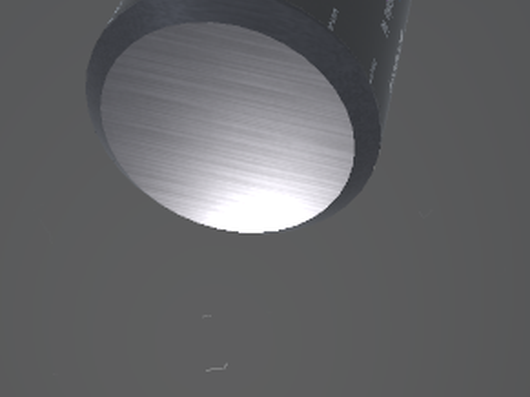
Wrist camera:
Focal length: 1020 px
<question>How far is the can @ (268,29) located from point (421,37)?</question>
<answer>0.158m.</answer>
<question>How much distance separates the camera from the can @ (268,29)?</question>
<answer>0.163m.</answer>
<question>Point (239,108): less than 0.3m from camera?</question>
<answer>Yes.</answer>
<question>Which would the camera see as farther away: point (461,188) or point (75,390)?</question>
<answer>Point (75,390).</answer>
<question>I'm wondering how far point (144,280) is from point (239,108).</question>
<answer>0.247m.</answer>
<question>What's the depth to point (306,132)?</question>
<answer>0.174m.</answer>
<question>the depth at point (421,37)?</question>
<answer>0.312m.</answer>
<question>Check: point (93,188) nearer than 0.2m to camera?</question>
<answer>No.</answer>
